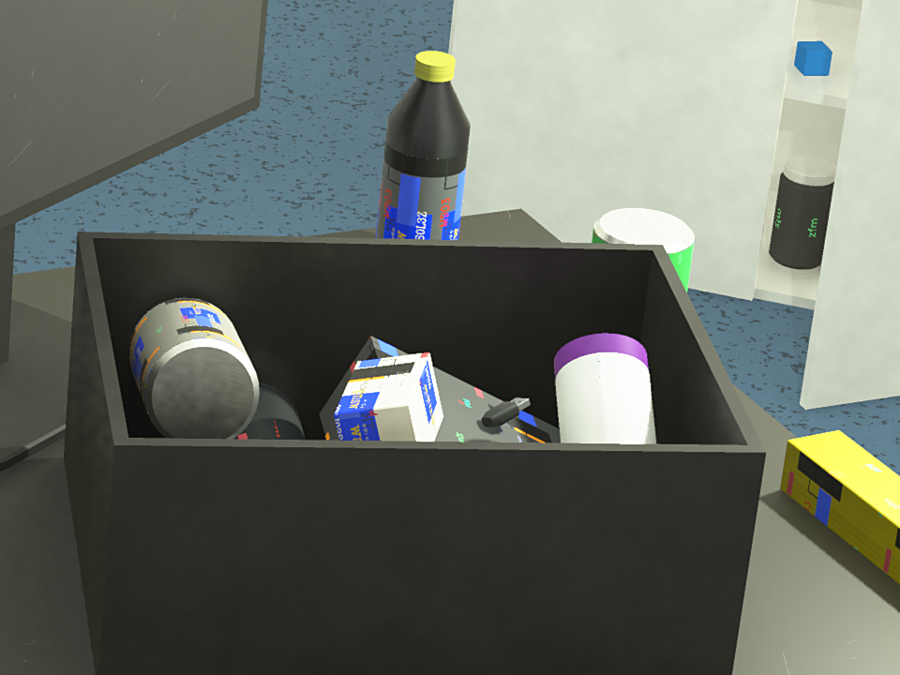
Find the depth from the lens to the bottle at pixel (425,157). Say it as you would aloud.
Nine feet

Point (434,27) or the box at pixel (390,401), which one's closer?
The box at pixel (390,401)

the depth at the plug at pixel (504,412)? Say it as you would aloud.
Eight feet

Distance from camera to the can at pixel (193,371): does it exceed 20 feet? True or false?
False

